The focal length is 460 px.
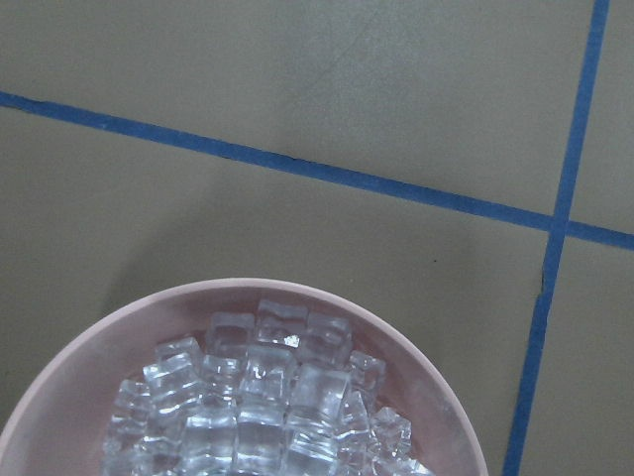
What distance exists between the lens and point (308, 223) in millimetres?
285

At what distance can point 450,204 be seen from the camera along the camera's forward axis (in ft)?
0.946

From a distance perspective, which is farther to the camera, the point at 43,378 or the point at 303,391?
the point at 303,391

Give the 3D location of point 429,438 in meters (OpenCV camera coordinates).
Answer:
(0.054, 0.098, 0.222)

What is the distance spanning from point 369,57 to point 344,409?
211 millimetres

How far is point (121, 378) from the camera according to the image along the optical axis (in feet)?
0.760

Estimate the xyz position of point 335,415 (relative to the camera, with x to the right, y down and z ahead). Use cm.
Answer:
(0.8, 8.7, 22.5)

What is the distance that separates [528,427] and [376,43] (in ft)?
0.850

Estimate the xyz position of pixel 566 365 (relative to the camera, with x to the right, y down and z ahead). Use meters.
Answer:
(0.155, 0.080, 0.286)

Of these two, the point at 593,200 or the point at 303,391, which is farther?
the point at 593,200

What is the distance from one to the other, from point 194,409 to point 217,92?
0.186 meters

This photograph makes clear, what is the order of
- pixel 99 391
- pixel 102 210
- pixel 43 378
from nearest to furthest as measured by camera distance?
pixel 43 378
pixel 99 391
pixel 102 210

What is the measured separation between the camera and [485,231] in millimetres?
288

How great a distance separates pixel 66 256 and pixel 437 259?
22.8 centimetres

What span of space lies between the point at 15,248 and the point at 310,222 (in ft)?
0.594

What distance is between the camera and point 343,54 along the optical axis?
29.2 centimetres

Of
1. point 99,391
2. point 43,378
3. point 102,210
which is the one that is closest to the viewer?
point 43,378

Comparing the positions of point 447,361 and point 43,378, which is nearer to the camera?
point 43,378

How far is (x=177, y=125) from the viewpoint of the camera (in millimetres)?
286

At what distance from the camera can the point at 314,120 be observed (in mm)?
289

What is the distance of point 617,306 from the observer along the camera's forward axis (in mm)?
289

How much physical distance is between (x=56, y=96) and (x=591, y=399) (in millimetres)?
383

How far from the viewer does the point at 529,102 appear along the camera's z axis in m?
0.294
